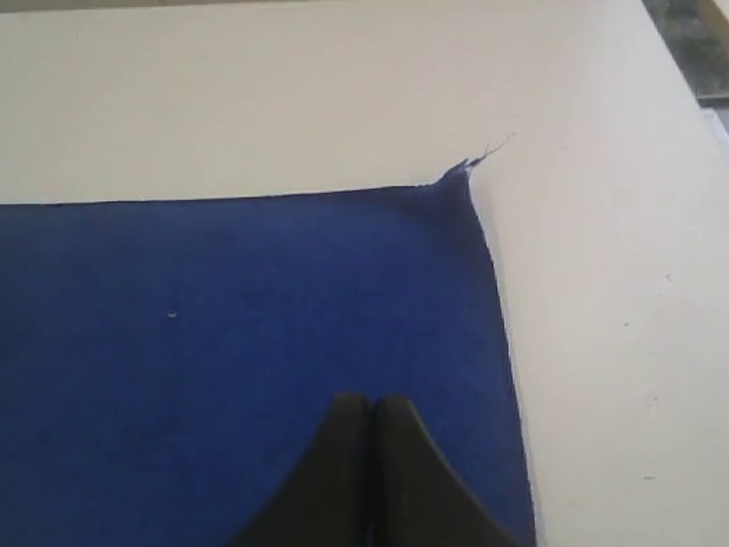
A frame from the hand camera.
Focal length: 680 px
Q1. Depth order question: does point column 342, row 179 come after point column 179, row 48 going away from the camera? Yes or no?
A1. No.

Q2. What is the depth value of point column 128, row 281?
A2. From the viewpoint of this photo, point column 128, row 281 is 443 mm away.

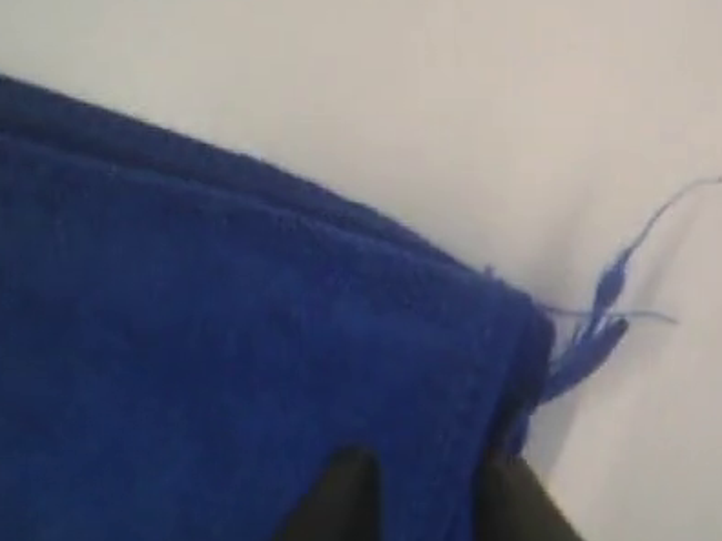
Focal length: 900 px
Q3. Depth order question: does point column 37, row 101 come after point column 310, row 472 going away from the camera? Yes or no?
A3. Yes.

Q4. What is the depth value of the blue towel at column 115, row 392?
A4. From the viewpoint of this photo, the blue towel at column 115, row 392 is 180 mm away.

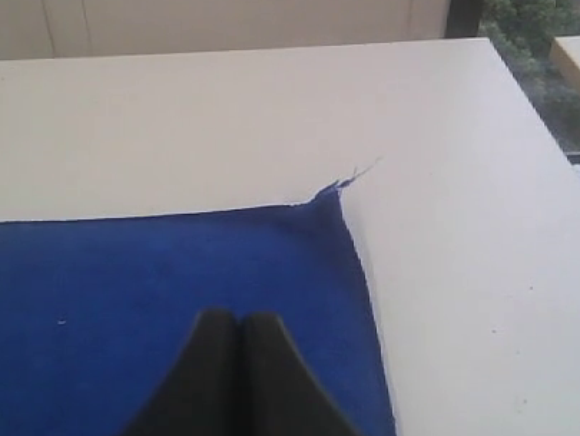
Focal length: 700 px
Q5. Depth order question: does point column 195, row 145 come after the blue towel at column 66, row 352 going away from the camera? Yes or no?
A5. Yes.

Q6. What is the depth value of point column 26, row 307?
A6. From the viewpoint of this photo, point column 26, row 307 is 470 mm away.

